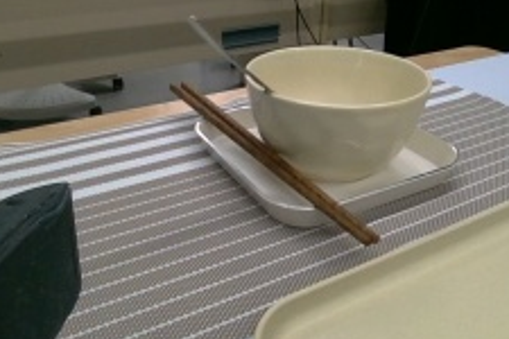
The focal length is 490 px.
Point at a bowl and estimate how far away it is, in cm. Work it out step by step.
Location: (335, 118)
Edges: (254, 114), (419, 114)
Span in the image = 419 - 254 = 165 px
Real span ≈ 10.0 cm
Distance = focal length · real span / span in the image = 490 · 10.0 / 165 = 29.7 cm
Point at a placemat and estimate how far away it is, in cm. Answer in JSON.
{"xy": [193, 261], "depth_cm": 26.3}
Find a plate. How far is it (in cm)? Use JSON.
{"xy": [376, 193], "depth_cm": 29.7}
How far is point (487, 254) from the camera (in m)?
0.264
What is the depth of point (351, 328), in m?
0.219
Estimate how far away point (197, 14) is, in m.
1.467
